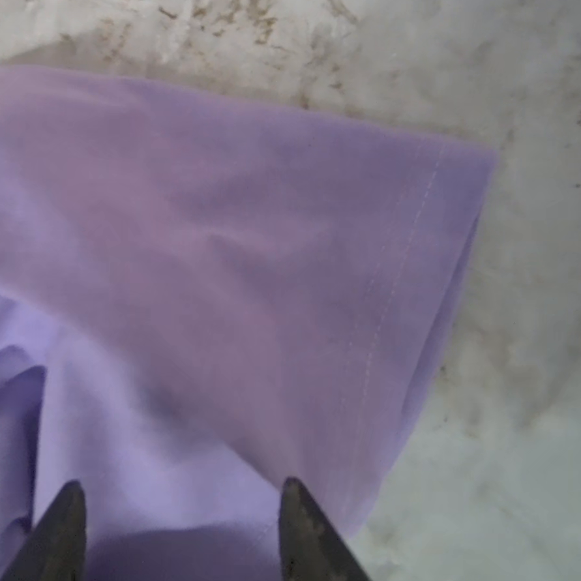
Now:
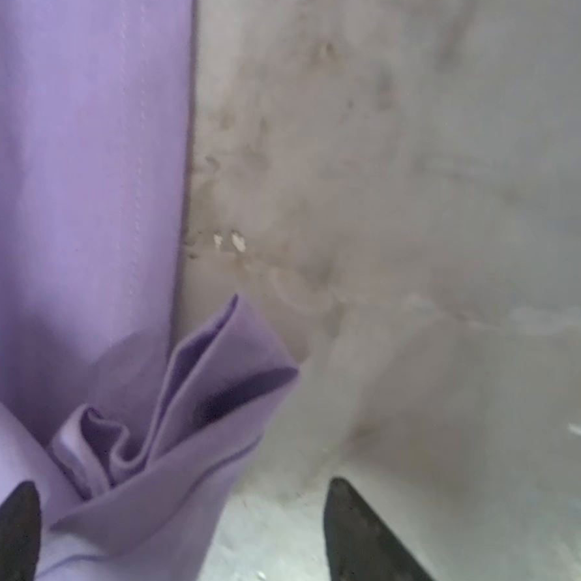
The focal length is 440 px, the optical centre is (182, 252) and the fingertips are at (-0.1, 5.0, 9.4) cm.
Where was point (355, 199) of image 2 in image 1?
[428, 491]
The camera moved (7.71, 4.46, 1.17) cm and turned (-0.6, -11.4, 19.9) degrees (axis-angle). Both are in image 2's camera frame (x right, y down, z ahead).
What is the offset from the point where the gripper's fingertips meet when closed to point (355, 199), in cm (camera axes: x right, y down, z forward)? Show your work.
Same point in image 1: (428, 491)
Lens distortion: small
With the camera's turn undone = (428, 491) rotated by (0.6, 11.4, -19.9) degrees = (639, 395)
Shift in x = 639 - 355 = 284 px
Pixels from centre = 639 - 182 = 457 px
Depth = (focal length * move right - pixels from centre * move ahead) / shift = (440 * 7.71 - 457 * 1.17) / 284 = (3392.4 - 534.69) / 284 = 2857.71 / 284 = 10.1 cm
Right of the camera = (x - centre x) * depth / focal length = (355 - 182) * 10.1 / 440 = 4.0 cm
Down from the camera = (y - centre y) * depth / focal length = (199 - 252) * 10.1 / 440 = -1.2 cm
From the fingertips = (right, down, depth) - fingertips = (4.0, -1.2, 10.1) - (-0.1, 5.0, 9.4) = (4.1, -6.2, 0.7) cm
Between the fingers? no
